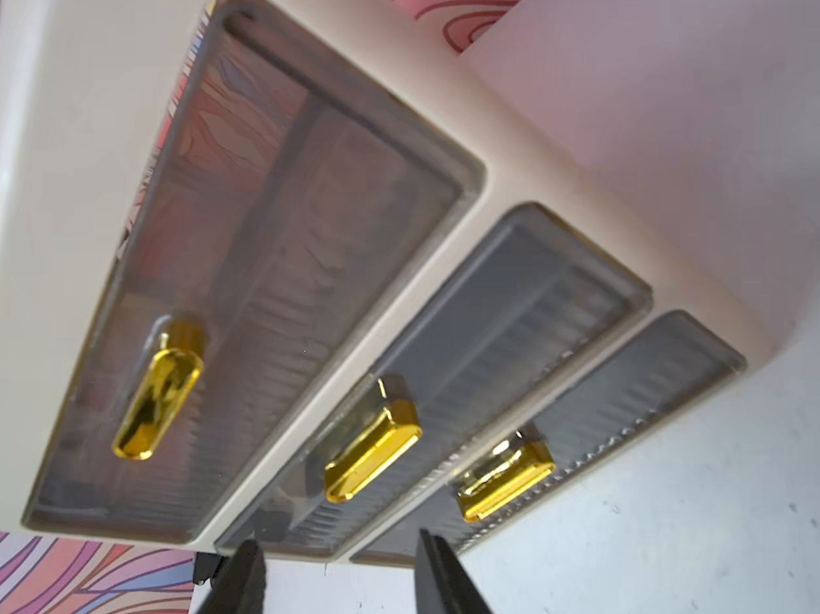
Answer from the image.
- Left or right: where is the gold handle seen at [160, 387] relative to the jaws? Format: JSON
- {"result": "left"}
- Find the depth of the gold handle seen at [160, 387]. Measure in cm. Format: JSON
- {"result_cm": 12.0}
- To point my fingers straight at the gold handle seen at [160, 387], up or down in my image? Format: JSON
- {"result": "up"}
